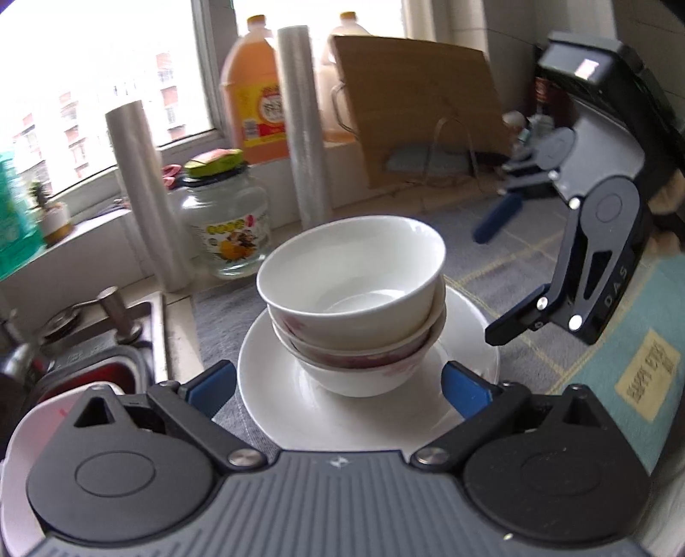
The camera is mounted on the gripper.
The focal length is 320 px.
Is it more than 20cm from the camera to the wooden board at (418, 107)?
Yes.
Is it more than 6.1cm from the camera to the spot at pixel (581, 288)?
Yes.
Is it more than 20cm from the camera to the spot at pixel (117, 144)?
Yes.
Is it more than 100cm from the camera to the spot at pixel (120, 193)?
No.
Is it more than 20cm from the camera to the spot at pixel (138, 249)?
Yes.
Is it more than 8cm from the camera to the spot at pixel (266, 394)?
Yes.
